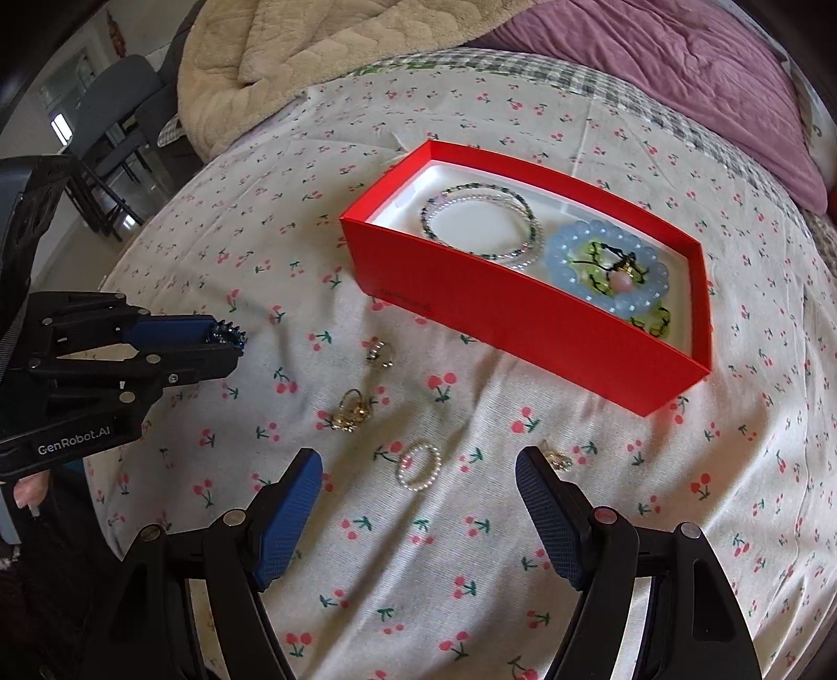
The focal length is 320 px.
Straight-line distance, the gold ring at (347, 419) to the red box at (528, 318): 9.8 centimetres.
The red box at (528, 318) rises 5.3 centimetres from the bed.
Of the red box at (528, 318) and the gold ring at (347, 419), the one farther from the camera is the gold ring.
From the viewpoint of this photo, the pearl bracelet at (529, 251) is 14.5 centimetres away.
